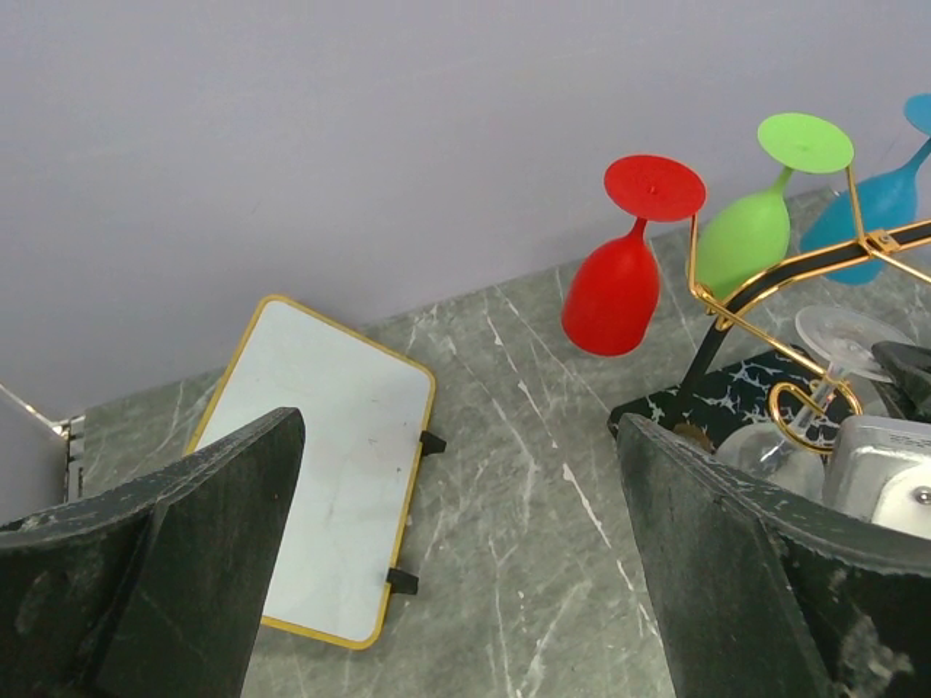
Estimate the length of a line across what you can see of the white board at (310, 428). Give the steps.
Real span ≈ 29.5 cm
Opposite edges: (266, 622), (334, 323)
Span in the image = √((334 - 266)² + (622 - 323)²) = 307 px
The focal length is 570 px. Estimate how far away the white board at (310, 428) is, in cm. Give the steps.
Depth = focal length × real span / span in the image = 570 × 29.5 / 307 = 54.8 cm
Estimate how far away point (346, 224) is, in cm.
61.8
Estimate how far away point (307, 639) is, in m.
0.521
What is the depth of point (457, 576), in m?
0.551
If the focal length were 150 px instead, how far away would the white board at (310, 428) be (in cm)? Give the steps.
Depth = focal length × real span / span in the image = 150 × 29.5 / 307 = 14.4 cm
